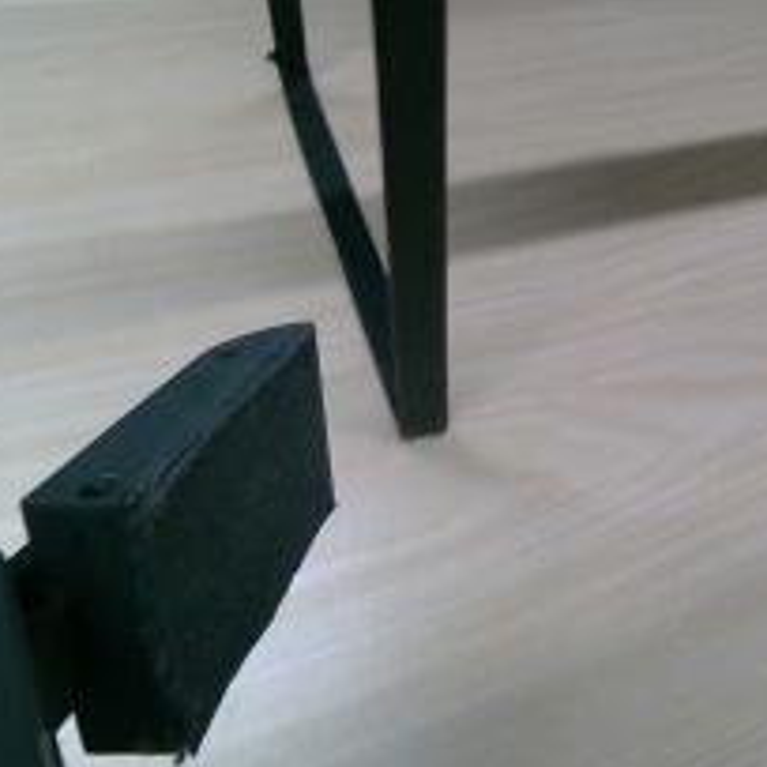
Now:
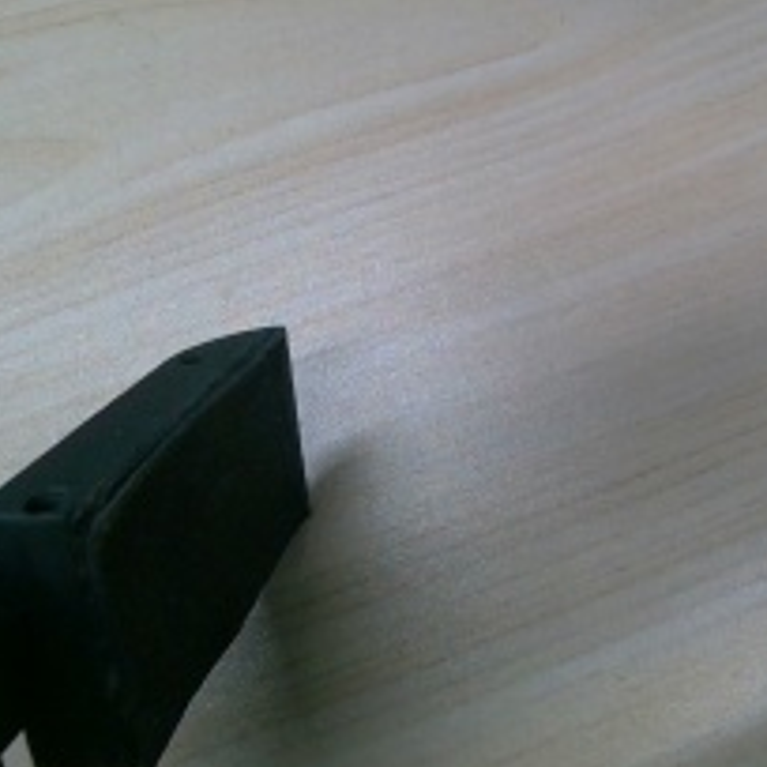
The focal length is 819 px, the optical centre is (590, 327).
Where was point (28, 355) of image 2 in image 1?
hidden
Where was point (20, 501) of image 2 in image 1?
on the gripper
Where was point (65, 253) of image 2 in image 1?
hidden
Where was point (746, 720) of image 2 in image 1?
out of view
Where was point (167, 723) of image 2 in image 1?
on the gripper
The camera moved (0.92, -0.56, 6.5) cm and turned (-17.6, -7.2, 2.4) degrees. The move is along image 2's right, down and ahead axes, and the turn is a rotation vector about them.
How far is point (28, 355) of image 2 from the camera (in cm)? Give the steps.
In image 1: hidden, so can't triangulate
Depth ≈ 12.6 cm
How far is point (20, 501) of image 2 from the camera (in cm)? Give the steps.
In image 1: it moves with the camera, so can't triangulate
Depth ≈ 6.3 cm
